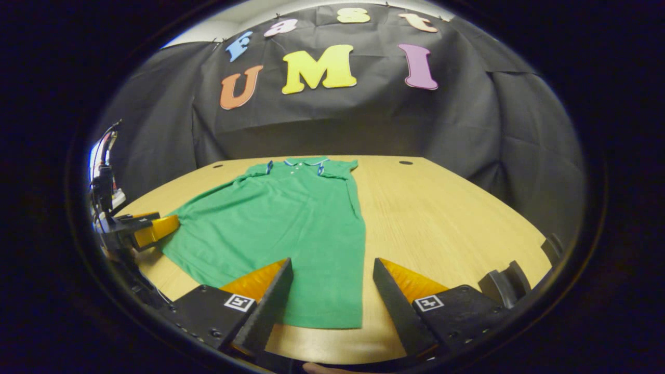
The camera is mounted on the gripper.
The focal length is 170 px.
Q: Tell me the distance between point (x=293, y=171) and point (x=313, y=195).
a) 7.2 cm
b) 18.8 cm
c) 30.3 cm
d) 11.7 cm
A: b) 18.8 cm
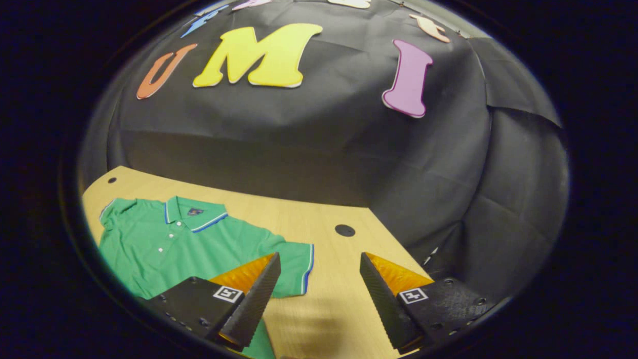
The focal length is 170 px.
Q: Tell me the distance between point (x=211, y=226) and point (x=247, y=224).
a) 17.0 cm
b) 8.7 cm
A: b) 8.7 cm
